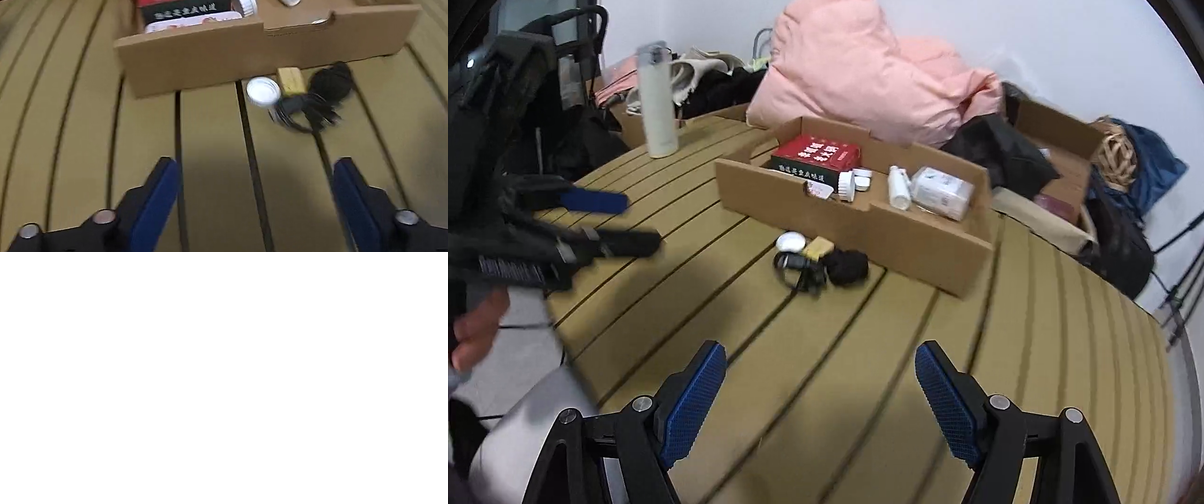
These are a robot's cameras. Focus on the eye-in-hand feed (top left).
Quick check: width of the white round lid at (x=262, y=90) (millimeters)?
33 millimeters or so.

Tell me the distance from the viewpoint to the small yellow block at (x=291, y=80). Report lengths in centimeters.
Close to 26 centimeters.

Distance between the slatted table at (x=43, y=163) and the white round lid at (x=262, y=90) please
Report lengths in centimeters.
Close to 22 centimeters.

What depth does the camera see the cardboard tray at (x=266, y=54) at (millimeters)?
It's roughly 251 millimeters from the lens.

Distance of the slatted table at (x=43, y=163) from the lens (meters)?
It's roughly 0.19 meters from the lens.

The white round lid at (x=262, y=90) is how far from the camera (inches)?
Roughly 10 inches from the viewpoint.

